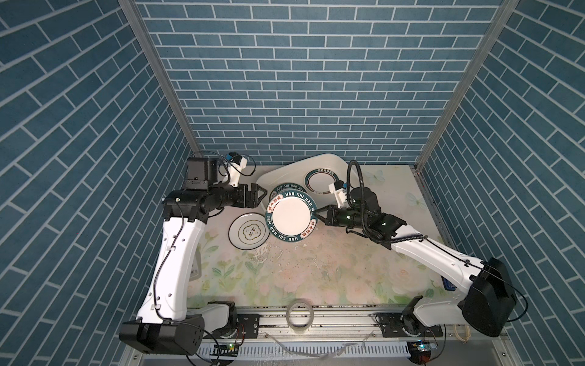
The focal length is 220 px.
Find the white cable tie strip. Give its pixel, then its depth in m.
(362, 343), 0.725 m
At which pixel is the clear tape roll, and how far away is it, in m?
(296, 330), 0.723 m
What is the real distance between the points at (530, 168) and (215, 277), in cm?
110.2
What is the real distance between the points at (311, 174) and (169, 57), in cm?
76.8
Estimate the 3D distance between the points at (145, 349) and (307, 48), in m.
0.936
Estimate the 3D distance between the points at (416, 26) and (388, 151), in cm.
57.2
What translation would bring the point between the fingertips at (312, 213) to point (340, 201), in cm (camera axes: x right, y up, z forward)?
8.5, 4.3, -5.5
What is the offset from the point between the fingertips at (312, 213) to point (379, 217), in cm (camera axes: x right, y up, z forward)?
17.7, 0.7, -14.9
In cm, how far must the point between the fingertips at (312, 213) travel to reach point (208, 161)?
38.2
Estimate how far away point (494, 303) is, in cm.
41.5
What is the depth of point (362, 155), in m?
1.221
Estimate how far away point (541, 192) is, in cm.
62.3
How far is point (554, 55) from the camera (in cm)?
59.4
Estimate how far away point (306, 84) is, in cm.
91.9
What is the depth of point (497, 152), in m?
0.771
